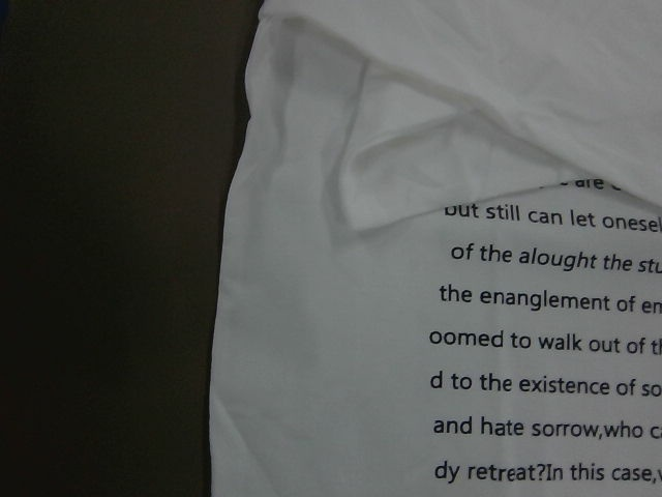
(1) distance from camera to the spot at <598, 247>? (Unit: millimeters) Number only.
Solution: 259
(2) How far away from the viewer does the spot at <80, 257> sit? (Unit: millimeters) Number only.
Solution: 233
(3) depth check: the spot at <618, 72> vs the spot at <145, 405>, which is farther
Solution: spot at <618, 72>
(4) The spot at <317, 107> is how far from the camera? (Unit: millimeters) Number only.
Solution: 250
